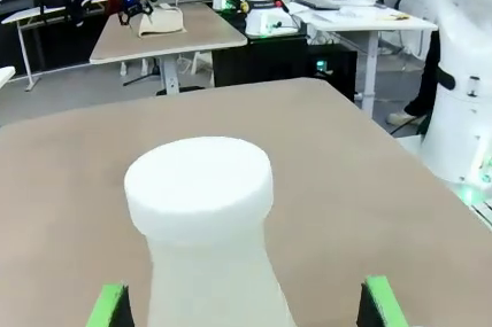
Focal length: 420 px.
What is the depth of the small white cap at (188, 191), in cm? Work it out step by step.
Physical span: about 4.8 cm
Endpoints: (127, 200), (271, 180)
Apparent span = sqrt((271 - 127)^2 + (200 - 180)^2) = 145 px
Depth = focal length * physical span / apparent span = 420 * 4.8 / 145 = 13.9 cm
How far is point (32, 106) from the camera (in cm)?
319.1
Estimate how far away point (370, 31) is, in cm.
171.8
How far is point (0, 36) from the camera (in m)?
3.724
